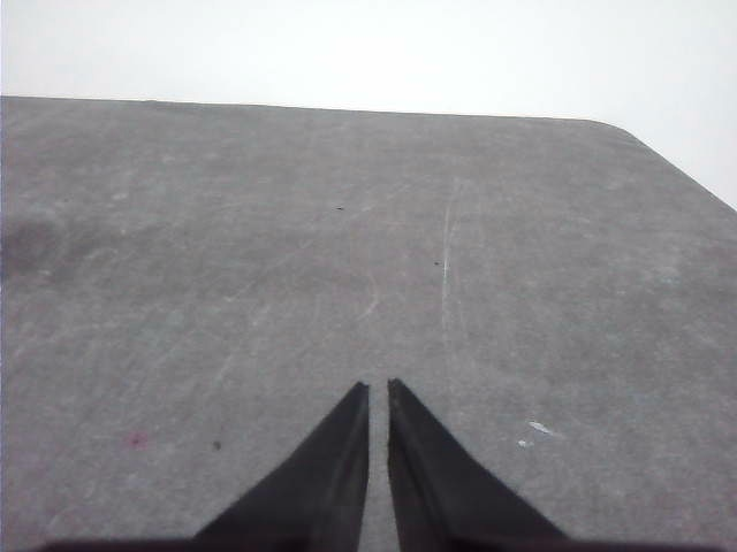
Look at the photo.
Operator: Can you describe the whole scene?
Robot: A mottled gray surface with scratches, pale marks and a few dark specks fills most of the view, and no objects are resting on it. Two dark, blurry gripper fingers reach in from the bottom edge, and the background past the far edge is plain white.
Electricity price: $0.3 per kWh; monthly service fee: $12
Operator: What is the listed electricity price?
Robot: The listed electricity price is $0.3 per kWh.
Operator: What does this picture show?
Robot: It shows a bare, worn gray surface seen from just behind a dark gripper, with a plain white background beyond it.
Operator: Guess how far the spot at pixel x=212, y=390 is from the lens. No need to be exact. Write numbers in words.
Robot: Twenty-seven centimetres
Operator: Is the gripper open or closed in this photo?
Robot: Nearly or fully closed
